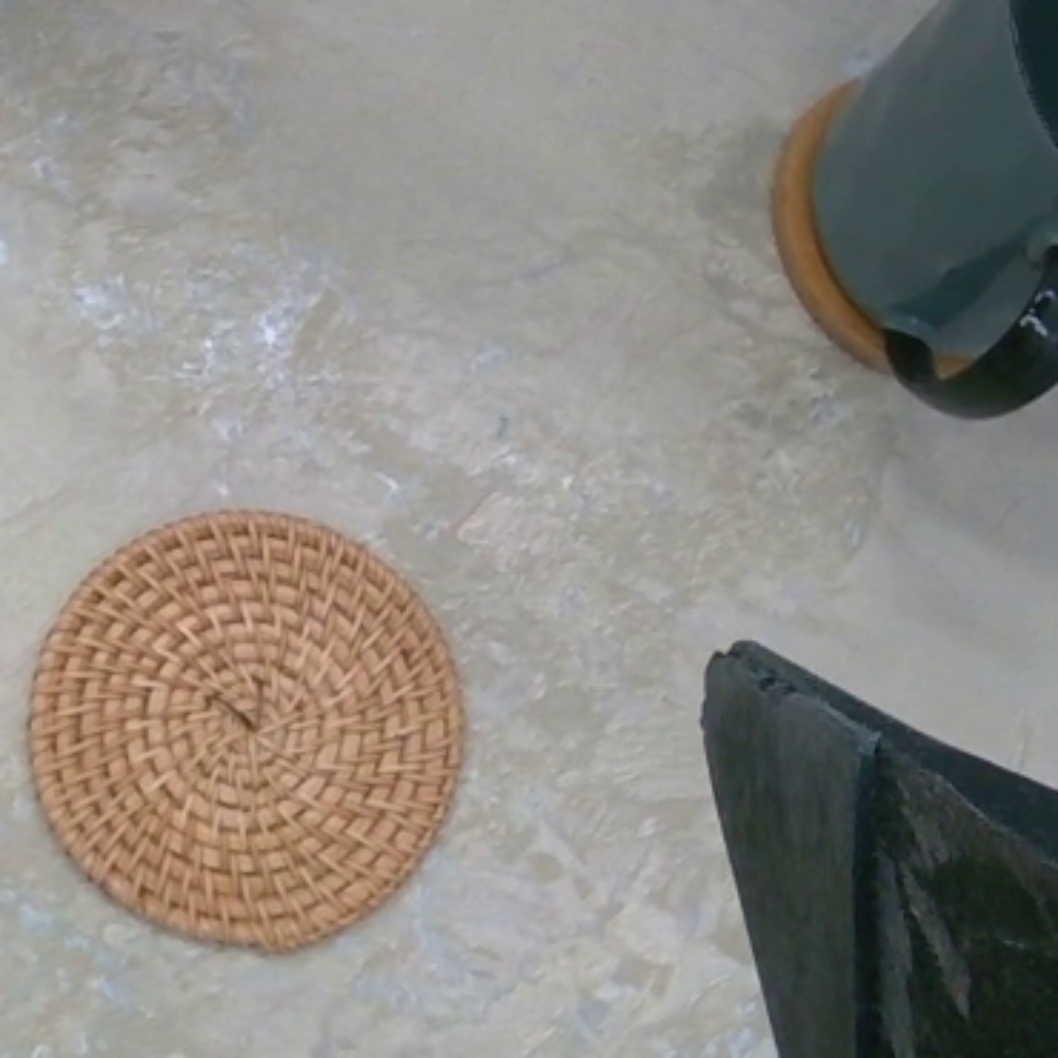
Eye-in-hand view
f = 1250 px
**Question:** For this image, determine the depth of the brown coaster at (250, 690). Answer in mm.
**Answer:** ~283 millimetres

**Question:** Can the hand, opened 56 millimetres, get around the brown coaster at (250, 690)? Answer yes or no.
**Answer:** No

